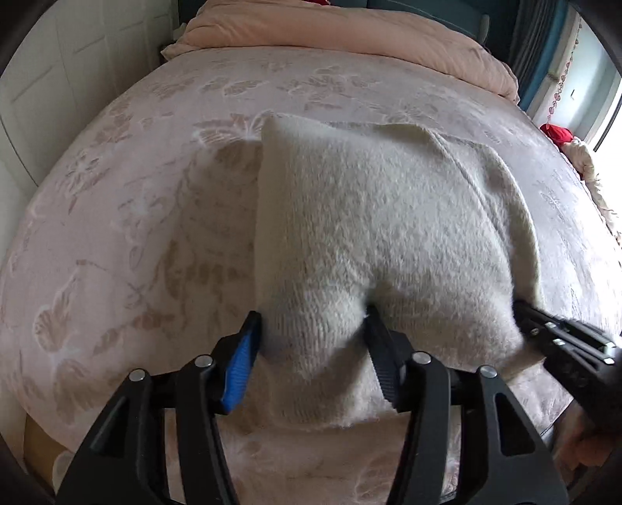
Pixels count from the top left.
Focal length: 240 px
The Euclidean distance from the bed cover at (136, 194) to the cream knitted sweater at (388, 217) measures 24.1 centimetres.
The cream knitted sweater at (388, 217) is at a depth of 13.2 centimetres.
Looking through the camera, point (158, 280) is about 15.6 centimetres away.
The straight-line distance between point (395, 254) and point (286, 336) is 7.0 centimetres.
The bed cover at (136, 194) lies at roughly 19.7 centimetres from the camera.
